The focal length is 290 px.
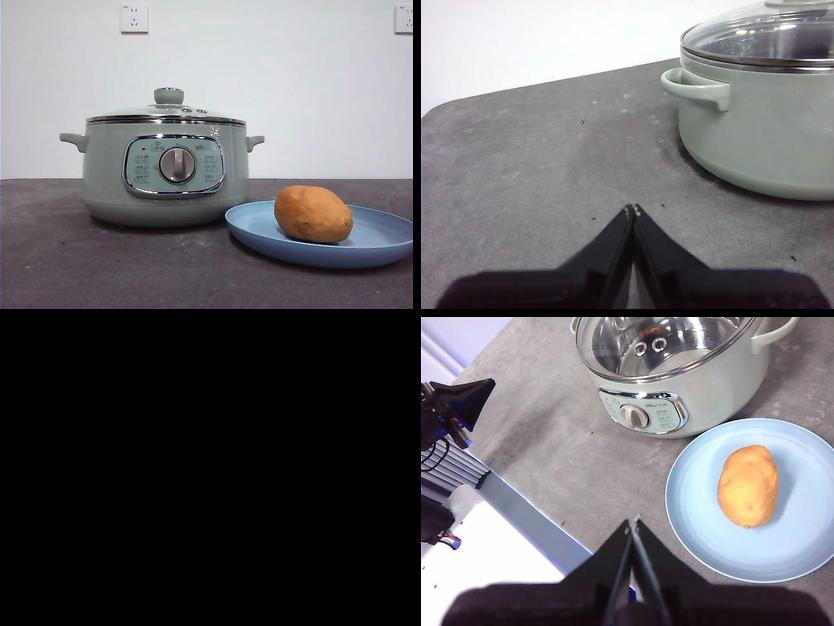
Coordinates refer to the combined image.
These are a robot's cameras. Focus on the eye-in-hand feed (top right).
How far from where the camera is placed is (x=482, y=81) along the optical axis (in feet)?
2.379

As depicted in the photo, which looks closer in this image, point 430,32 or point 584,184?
point 584,184

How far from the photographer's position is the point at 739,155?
0.269 meters

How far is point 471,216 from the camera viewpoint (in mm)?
335

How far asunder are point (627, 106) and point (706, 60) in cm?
29.9

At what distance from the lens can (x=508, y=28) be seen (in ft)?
2.233

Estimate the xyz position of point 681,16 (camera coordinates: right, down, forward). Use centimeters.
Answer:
(12.4, -35.2, 74.6)

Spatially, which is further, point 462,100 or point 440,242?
point 462,100

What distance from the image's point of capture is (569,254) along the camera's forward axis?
0.890 feet

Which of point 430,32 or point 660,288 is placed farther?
point 430,32

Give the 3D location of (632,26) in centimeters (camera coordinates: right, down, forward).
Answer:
(0.0, -32.2, 73.6)

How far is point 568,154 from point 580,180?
0.239ft

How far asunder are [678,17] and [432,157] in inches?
24.66

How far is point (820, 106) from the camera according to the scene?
214mm

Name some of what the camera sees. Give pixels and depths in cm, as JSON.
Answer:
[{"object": "steamer", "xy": [763, 142], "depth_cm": 24.7}]

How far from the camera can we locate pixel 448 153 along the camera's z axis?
0.477 metres

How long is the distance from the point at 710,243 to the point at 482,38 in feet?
2.245

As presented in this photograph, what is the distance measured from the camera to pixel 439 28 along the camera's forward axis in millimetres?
650
